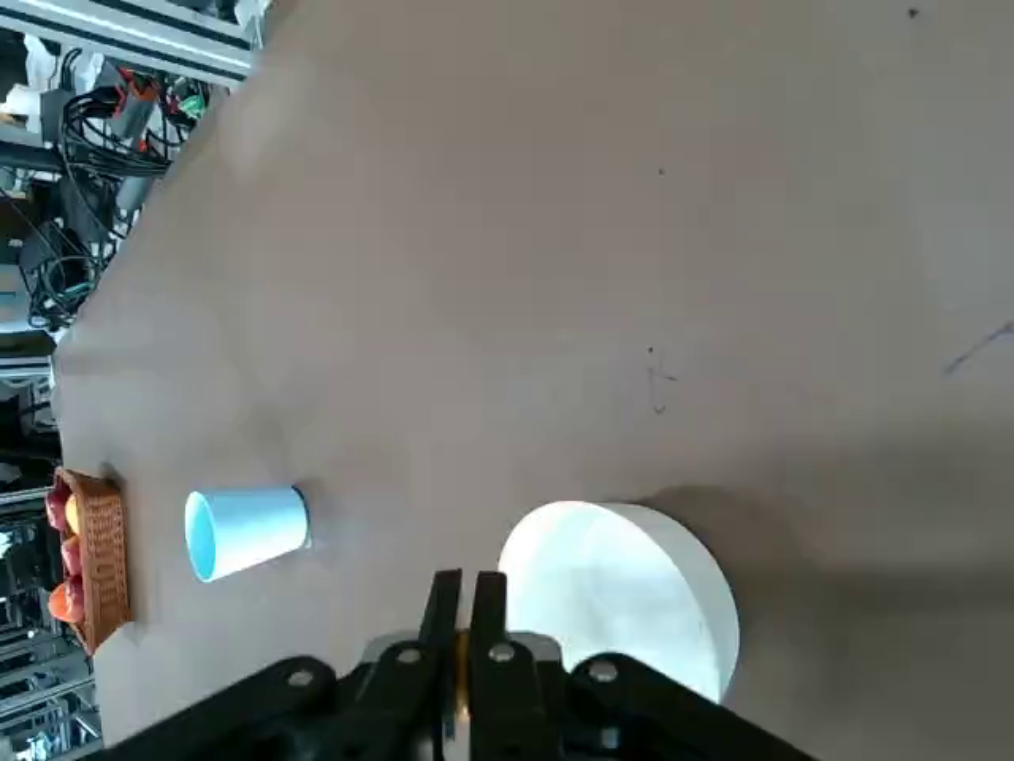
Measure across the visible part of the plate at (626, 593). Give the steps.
Actual size ≈ 11.3 cm
Edge pixels: (497, 565), (737, 617)
Size in the image = √((737 - 497)² + (617 - 565)²) = 246 px
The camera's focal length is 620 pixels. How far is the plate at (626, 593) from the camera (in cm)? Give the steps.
Distance = focal length · actual size / size in the image = 620 · 11.3 / 246 = 28.5 cm
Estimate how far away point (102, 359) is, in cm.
103.2
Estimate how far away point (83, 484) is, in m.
1.001
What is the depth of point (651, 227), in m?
0.286
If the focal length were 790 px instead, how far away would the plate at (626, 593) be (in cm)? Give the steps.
Distance = focal length · actual size / size in the image = 790 · 11.3 / 246 = 36.3 cm
